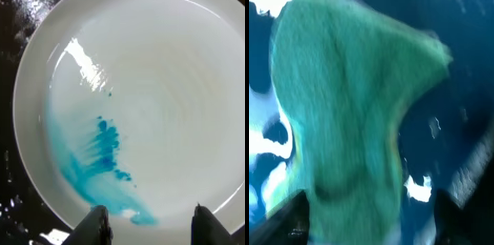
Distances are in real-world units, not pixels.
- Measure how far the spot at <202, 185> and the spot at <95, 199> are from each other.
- Estimated: 8.0 cm.
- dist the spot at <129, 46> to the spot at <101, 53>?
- Estimated: 2.2 cm.
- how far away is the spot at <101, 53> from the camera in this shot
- Somewhere near 24.1 cm.
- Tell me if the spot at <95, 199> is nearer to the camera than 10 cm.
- no
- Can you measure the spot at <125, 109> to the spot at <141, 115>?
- I get 1.2 cm.
